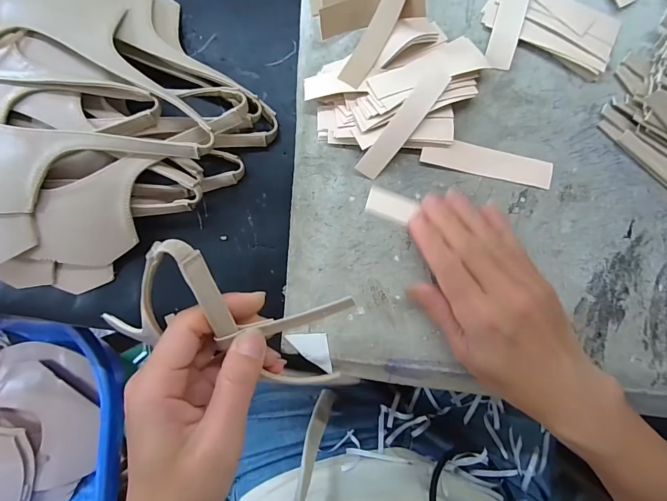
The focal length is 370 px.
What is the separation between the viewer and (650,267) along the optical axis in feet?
0.856

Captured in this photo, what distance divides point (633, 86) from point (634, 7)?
6.1cm

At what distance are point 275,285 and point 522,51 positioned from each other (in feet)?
0.809

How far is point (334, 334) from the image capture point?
0.264 metres

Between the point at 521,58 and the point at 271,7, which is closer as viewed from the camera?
the point at 521,58

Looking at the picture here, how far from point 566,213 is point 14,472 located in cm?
69.8

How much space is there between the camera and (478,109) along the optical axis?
10.52 inches

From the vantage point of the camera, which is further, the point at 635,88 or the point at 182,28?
the point at 182,28

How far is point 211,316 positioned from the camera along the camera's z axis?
188 mm

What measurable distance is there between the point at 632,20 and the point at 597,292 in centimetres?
19.5

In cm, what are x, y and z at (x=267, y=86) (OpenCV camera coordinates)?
(-5.3, -13.0, 29.8)

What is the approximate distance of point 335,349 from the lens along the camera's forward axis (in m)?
0.264

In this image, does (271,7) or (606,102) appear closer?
(606,102)

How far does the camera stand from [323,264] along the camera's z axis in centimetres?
26.6

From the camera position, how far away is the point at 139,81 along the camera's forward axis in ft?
0.845

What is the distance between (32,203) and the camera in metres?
0.254

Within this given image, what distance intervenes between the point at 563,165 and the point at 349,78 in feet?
0.533

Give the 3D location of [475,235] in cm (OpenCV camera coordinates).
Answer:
(9.3, -1.0, 24.5)

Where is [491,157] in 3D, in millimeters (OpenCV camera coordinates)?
(111, -65, 264)

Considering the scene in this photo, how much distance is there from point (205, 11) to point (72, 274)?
0.232 metres

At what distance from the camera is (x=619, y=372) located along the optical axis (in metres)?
0.260
